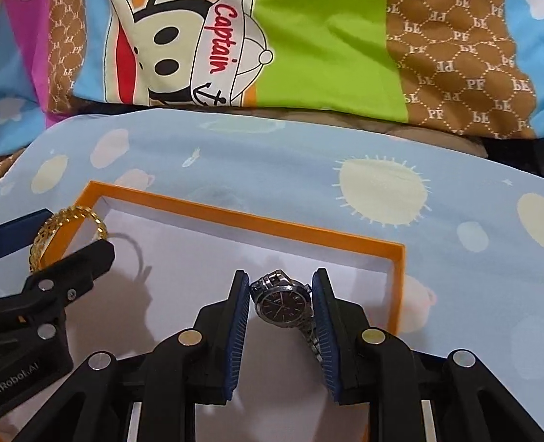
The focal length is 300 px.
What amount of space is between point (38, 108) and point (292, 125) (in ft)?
1.56

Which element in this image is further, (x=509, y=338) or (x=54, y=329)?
(x=509, y=338)

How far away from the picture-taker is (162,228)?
0.19m

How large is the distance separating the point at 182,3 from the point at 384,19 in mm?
217

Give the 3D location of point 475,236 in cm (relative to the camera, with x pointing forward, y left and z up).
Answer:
(16.7, -13.4, -1.2)

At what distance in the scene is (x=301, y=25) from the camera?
0.864 feet

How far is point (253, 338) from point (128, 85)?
32.4cm

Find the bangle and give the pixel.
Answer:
(45, 234)

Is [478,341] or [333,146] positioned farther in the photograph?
[333,146]

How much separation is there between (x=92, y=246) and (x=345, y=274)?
13.3cm

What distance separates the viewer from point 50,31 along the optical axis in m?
0.32

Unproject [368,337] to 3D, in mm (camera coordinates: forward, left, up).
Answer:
(76, -26, -32)

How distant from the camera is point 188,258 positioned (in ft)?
0.59

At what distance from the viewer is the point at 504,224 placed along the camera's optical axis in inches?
6.63

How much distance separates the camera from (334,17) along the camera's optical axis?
0.25m

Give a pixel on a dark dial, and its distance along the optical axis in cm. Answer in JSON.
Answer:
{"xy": [279, 303], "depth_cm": 12.1}

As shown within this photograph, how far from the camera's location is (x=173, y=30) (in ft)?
0.88

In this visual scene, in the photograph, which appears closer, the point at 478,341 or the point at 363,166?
the point at 478,341

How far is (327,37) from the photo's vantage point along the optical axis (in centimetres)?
26.7
